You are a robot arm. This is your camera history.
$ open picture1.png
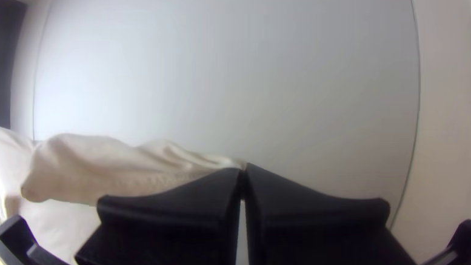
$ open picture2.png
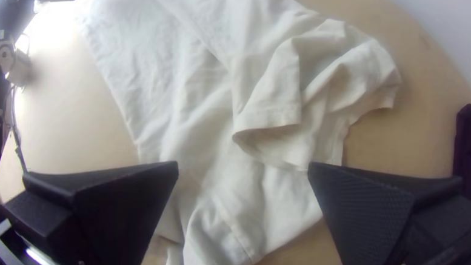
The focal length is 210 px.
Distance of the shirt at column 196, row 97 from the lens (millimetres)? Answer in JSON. {"estimate_mm": 247}
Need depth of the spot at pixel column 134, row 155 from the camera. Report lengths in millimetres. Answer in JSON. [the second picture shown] {"estimate_mm": 239}
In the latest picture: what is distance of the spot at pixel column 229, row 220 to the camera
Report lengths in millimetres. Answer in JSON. {"estimate_mm": 203}
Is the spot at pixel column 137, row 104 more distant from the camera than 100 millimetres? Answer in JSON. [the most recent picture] {"estimate": true}
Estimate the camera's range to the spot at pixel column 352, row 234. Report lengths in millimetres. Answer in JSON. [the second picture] {"estimate_mm": 66}
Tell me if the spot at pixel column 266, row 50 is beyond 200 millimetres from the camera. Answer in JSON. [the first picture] {"estimate": true}
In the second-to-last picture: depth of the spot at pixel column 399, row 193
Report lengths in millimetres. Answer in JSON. {"estimate_mm": 577}
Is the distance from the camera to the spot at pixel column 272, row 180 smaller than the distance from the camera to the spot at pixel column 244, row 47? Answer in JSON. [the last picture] {"estimate": true}
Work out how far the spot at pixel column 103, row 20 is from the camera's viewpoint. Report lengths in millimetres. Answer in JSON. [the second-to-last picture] {"estimate_mm": 512}
